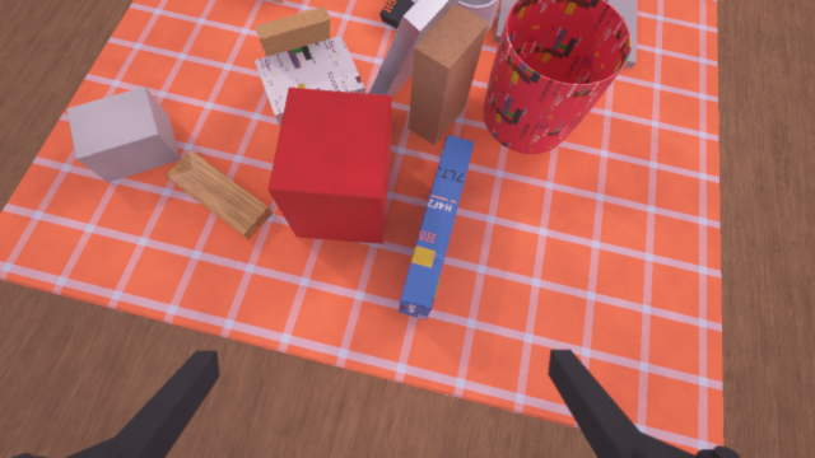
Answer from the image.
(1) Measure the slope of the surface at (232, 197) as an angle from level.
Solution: 0 degrees
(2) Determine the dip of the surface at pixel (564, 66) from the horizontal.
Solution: 86 degrees
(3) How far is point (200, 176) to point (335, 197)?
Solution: 16.3cm
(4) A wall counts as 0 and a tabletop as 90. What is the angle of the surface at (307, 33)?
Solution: 21 degrees
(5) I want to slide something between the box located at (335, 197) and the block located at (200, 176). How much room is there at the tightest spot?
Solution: 2.4cm
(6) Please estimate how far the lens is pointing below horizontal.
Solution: 70 degrees
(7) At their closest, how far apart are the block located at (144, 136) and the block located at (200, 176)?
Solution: 1.2cm
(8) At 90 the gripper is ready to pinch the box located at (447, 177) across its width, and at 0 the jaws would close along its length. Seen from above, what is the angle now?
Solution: 74 degrees
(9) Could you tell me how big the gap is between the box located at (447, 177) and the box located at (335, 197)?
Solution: 3.0cm
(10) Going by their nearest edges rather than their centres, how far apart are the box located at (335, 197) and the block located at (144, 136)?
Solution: 11.9cm
